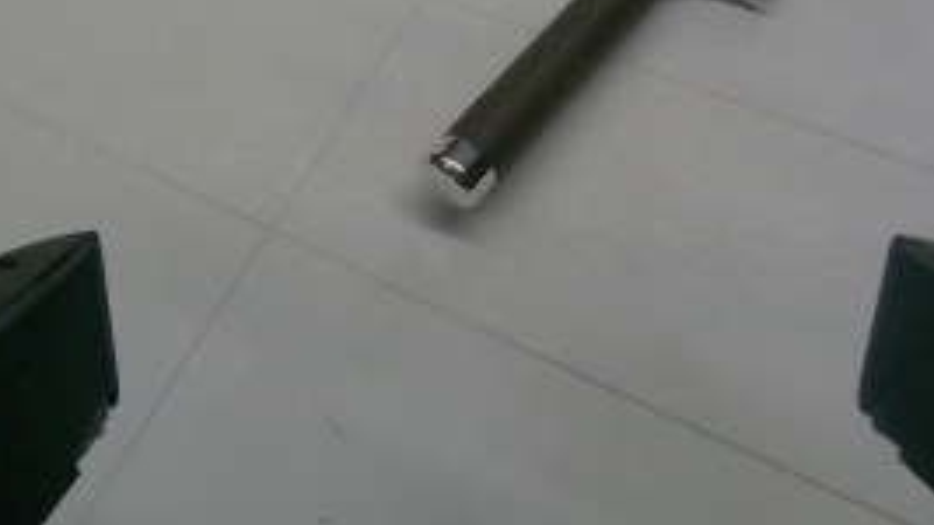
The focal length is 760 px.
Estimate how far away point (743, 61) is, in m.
0.223
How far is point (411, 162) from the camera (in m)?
0.217
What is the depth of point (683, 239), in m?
0.200
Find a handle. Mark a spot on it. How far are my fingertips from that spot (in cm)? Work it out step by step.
Where the fingertips would meet: pixel (475, 264), depth ≈ 11.2 cm
Handle: pixel (501, 124), depth ≈ 20.0 cm
Ahead = object depth - fingertip depth = 20.0 - 11.2 = 8.8 cm
Right of the fingertips ≈ 1.4 cm
Down from the fingertips ≈ -3.2 cm
Straight-line distance = sqrt(ahead^2 + right^2 + down^2) = sqrt(8.8^2 + 1.4^2 + (-3.2)^2) = 9.5 cm
